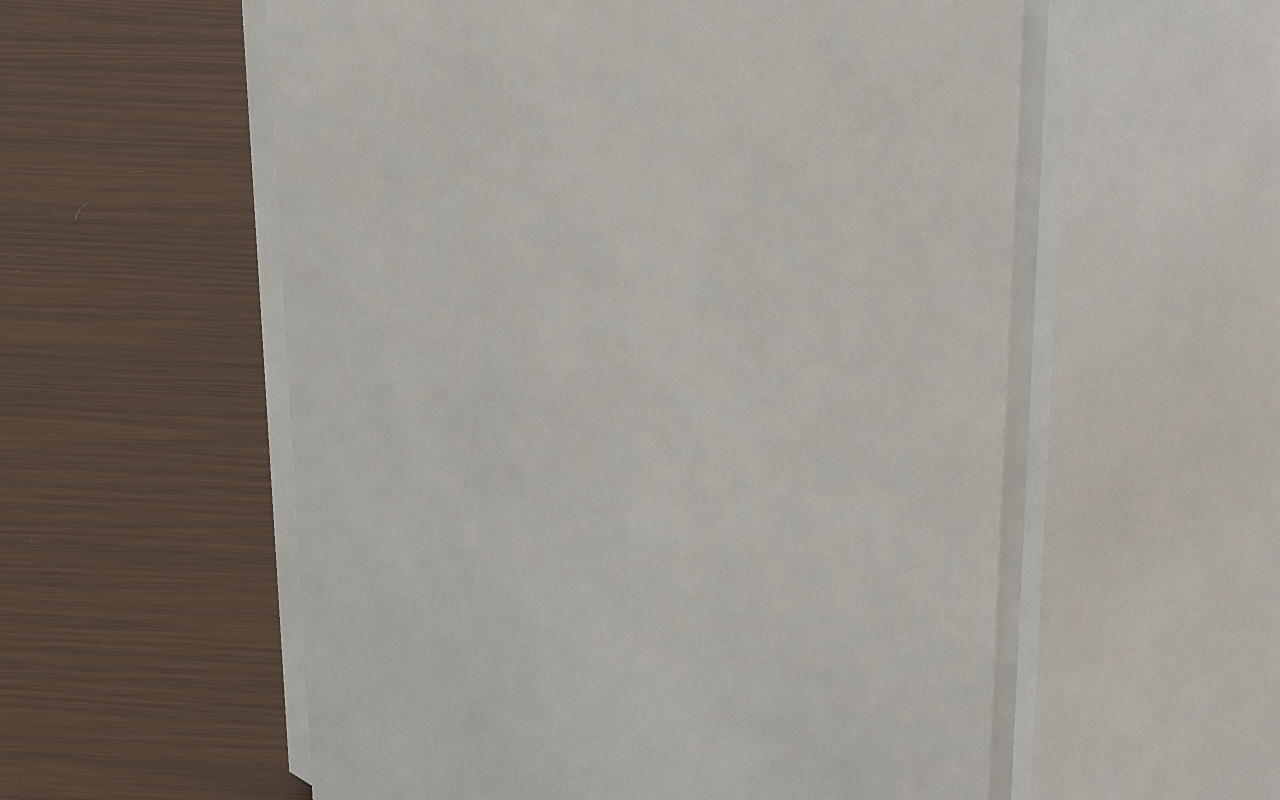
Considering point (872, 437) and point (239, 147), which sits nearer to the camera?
point (872, 437)

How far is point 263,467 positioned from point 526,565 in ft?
0.668

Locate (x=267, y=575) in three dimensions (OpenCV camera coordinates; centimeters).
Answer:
(-7.4, 3.5, 72.0)

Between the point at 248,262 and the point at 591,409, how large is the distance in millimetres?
323

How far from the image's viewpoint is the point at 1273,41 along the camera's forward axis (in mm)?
486

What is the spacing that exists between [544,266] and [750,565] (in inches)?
2.16

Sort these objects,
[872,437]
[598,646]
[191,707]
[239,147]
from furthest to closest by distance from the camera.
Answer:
1. [239,147]
2. [191,707]
3. [598,646]
4. [872,437]

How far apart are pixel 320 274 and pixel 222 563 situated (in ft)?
0.511

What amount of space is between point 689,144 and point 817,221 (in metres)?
0.025

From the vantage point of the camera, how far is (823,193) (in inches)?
19.23

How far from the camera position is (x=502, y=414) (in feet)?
1.832

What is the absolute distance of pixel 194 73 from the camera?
3.136 ft

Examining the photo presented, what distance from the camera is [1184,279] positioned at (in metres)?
0.490

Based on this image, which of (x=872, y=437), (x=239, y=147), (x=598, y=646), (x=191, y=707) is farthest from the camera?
(x=239, y=147)

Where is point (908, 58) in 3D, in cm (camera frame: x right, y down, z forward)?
(3.5, -4.4, 46.8)

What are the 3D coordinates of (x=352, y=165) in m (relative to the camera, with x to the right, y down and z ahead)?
(-0.045, -0.037, 0.566)

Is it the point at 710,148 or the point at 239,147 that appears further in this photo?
the point at 239,147

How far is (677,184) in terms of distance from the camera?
510 millimetres

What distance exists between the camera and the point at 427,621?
592mm

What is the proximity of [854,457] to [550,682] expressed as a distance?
0.299ft

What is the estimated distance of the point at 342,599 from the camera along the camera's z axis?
0.609m

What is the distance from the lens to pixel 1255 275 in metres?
0.502

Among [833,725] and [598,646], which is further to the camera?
[598,646]
